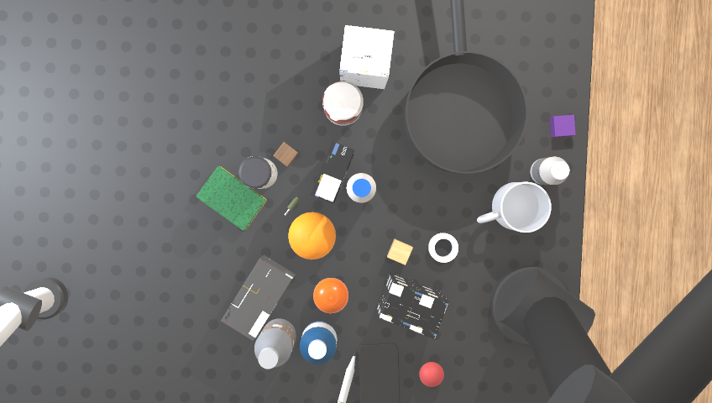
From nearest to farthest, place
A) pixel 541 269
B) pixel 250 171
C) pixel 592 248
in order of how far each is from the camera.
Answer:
pixel 250 171 → pixel 541 269 → pixel 592 248

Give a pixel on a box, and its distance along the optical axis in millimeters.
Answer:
(412, 306), 1542 millimeters

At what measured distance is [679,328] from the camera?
1051mm

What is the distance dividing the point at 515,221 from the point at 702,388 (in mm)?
671

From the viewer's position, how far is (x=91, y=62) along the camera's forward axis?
1.681 meters

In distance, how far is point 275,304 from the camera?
161.2 centimetres

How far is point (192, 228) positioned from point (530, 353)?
0.632 metres

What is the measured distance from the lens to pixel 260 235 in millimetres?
1688

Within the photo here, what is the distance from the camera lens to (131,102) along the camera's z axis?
5.520 ft

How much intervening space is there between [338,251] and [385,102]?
0.896 ft

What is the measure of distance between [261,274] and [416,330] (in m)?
0.276

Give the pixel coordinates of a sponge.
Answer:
[231,198]

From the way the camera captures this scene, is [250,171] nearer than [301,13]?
Yes

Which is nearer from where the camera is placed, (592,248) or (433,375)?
(433,375)

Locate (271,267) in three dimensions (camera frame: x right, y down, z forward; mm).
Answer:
(-141, 110, 1611)

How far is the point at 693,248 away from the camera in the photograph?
238.8 centimetres

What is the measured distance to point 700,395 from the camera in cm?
239.4

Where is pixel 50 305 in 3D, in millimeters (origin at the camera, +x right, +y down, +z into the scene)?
(-519, 176, 1638)

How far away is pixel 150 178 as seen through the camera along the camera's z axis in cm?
168.5
